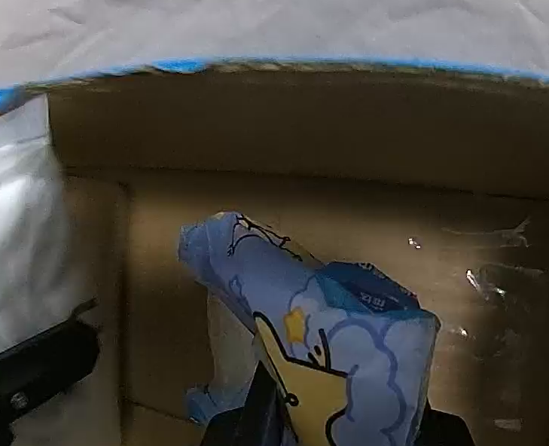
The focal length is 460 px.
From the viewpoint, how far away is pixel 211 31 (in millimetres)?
202

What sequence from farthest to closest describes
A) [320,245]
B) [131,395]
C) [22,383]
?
[131,395]
[320,245]
[22,383]

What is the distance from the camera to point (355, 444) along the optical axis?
0.285ft

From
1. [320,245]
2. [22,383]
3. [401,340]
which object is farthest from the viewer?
[320,245]

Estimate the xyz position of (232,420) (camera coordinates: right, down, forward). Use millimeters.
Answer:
(-10, 41, 91)

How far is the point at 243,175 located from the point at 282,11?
74 mm

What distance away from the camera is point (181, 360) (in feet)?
0.665

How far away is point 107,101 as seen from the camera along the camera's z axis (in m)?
0.106

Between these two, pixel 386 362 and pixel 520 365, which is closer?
pixel 386 362

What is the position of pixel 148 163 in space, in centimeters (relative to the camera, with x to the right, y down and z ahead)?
(-5.4, -2.6, 19.2)

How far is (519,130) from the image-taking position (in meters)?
0.085

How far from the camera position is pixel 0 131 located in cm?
11.1

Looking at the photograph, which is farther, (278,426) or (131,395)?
(131,395)

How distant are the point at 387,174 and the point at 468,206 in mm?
35

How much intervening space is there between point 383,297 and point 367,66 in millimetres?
45

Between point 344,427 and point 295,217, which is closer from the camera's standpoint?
point 344,427

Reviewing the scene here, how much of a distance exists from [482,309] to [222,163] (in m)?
0.113

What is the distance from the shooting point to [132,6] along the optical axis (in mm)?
224

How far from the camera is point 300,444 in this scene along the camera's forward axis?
9.8 centimetres

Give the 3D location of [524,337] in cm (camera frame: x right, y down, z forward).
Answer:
(9.2, 4.2, 15.0)

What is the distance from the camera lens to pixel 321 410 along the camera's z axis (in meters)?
0.091

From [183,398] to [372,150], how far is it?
0.476 ft

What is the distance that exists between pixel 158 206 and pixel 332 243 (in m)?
0.084
